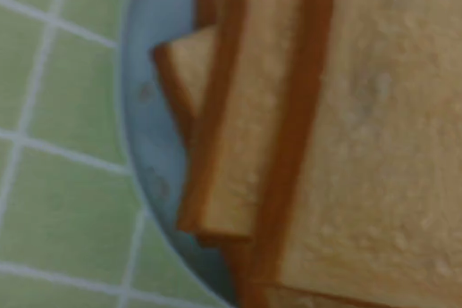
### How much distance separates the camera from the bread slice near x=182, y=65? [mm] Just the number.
253

